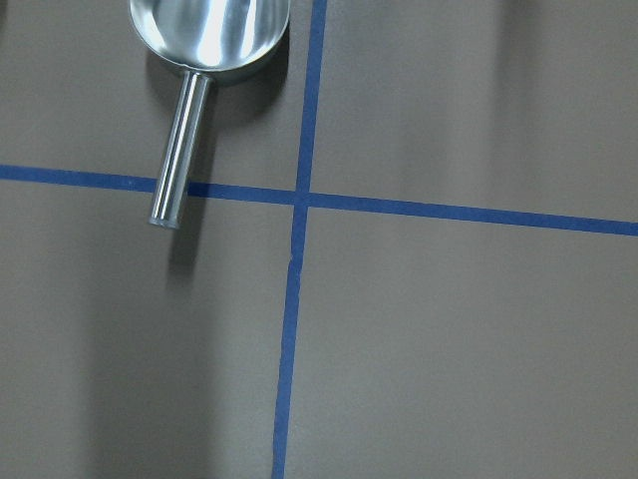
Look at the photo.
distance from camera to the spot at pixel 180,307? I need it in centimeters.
32.2cm
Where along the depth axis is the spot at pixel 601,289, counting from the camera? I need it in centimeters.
34.3cm
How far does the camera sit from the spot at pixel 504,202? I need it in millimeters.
337mm
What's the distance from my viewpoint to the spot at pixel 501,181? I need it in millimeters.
337mm
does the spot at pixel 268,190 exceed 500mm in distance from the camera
No
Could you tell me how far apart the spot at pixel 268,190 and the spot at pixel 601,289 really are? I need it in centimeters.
25.7cm
